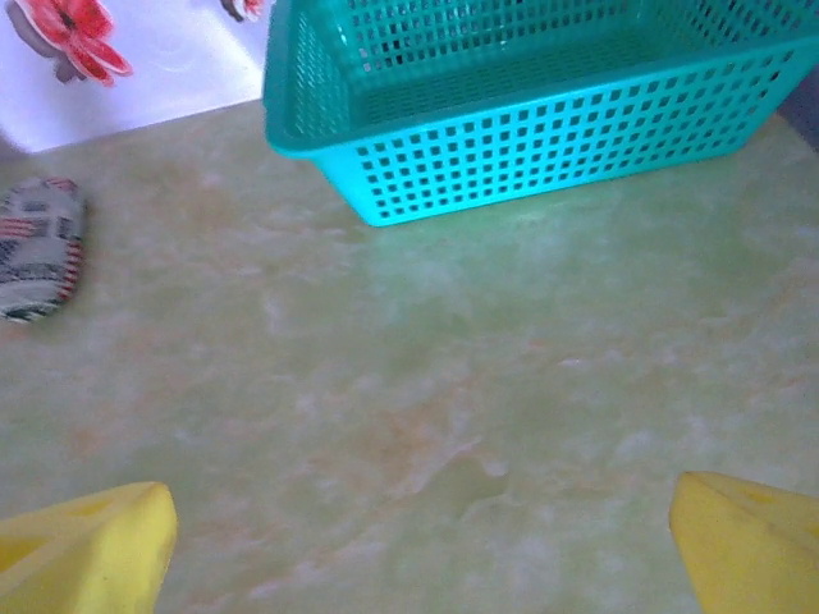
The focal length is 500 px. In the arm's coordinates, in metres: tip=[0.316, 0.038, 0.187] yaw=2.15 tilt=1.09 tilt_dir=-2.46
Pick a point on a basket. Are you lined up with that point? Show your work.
Basket: pixel (538, 115)
Spot straight below the gripper: (496, 606)
Offset right in the image ≈ 0.058 m
Offset up in the image ≈ 0.235 m
Image right, in the arm's axes = (cos(yaw), sin(yaw)) = (cos(2.15), sin(2.15)) = (-0.547, 0.837)
Image up, in the arm's axes = (-sin(yaw), cos(yaw)) = (-0.837, -0.547)
Move = offset right · image right + offset up · image up = 0.058 · (-0.547, 0.837) + 0.235 · (-0.837, -0.547) = (-0.228, -0.080) m
Goal = tip + move = (0.316, 0.038) + (-0.228, -0.080) = (0.088, -0.042) m
Distance to move = √((-0.228)² + (-0.080)²) = 0.242 m
Lined up (within 0.02 m)? 0.242 ≥ 0.02, so no
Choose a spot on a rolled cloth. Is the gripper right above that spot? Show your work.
Rolled cloth: pixel (39, 250)
Spot straight below the gripper: (496, 606)
Offset right in the image ≈ -0.327 m
Offset up in the image ≈ 0.249 m
Image right, in the arm's axes = (cos(yaw), sin(yaw)) = (cos(2.15), sin(2.15)) = (-0.547, 0.837)
Image up, in the arm's axes = (-sin(yaw), cos(yaw)) = (-0.837, -0.547)
Move = offset right · image right + offset up · image up = -0.327 · (-0.547, 0.837) + 0.249 · (-0.837, -0.547) = (-0.030, -0.410) m
Goal = tip + move = (0.316, 0.038) + (-0.030, -0.410) = (0.286, -0.372) m
Distance to move = √((-0.030)² + (-0.410)²) = 0.411 m
Lined up (within 0.02 m)? 0.411 ≥ 0.02, so no
